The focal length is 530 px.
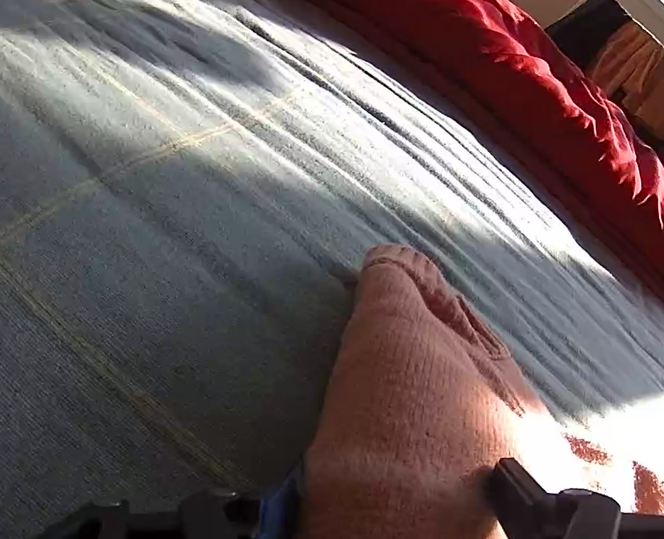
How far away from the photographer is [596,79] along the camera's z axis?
1.538 meters

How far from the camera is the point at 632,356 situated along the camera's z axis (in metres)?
0.494

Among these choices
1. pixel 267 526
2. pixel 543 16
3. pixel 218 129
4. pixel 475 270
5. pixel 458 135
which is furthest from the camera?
pixel 543 16

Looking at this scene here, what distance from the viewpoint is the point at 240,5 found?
0.538 metres

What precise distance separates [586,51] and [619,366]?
1466 millimetres

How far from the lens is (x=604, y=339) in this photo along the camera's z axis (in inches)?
18.68

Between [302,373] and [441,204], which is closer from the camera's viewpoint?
[302,373]

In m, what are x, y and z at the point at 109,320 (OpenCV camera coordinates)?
(-0.087, 0.017, 0.193)

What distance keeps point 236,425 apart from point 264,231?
4.79 inches

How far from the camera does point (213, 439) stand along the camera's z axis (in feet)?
0.604

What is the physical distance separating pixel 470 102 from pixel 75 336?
0.647 meters

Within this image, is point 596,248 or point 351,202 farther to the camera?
point 596,248

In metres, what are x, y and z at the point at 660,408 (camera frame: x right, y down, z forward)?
(0.329, 0.134, 0.449)

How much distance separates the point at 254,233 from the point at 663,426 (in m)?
0.423

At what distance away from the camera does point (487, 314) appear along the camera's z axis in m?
0.369

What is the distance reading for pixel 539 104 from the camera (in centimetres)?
69.3

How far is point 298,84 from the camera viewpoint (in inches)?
18.02

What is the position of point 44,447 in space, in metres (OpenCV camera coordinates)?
(-0.094, 0.053, 0.146)

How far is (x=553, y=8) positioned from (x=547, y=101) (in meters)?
1.599

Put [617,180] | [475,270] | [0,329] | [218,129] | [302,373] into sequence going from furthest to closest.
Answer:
[617,180]
[475,270]
[218,129]
[302,373]
[0,329]

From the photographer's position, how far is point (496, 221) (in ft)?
1.635

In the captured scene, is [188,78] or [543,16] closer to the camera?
[188,78]

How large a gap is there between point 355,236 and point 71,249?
181 millimetres
